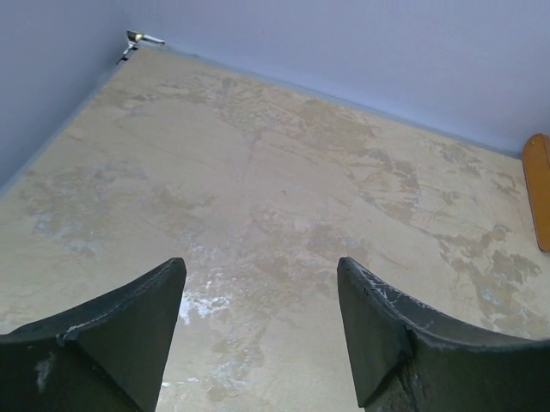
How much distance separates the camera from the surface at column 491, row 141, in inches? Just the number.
20.2

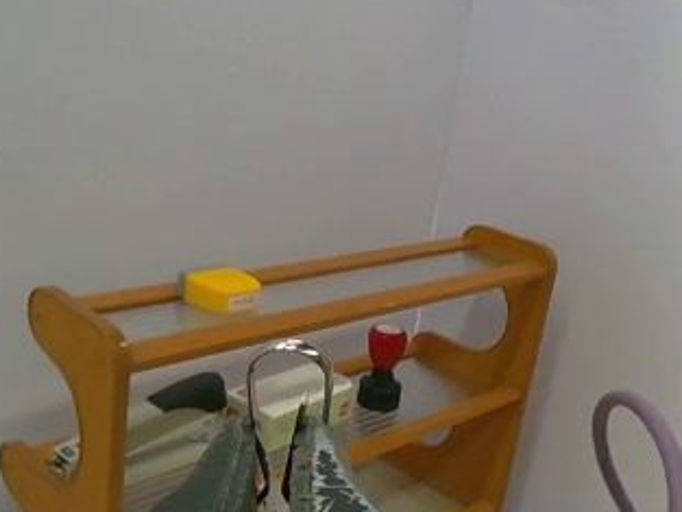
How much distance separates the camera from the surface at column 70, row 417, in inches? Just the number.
28.2

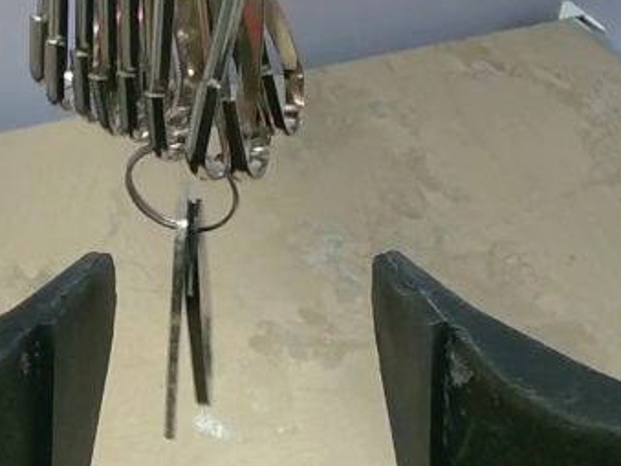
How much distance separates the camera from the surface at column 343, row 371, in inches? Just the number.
17.3

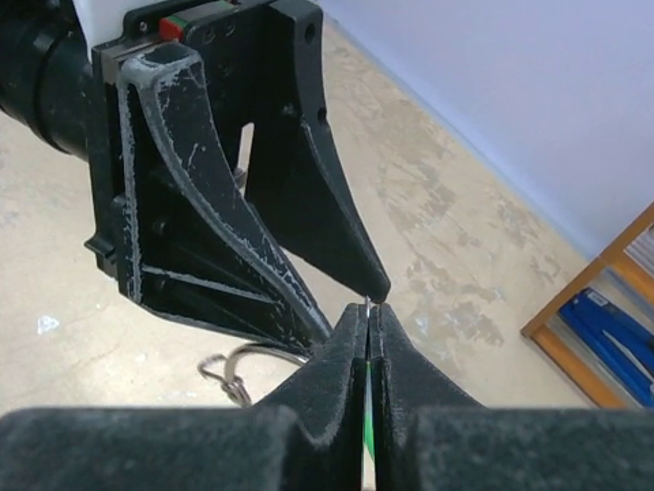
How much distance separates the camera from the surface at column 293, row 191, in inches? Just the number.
8.9

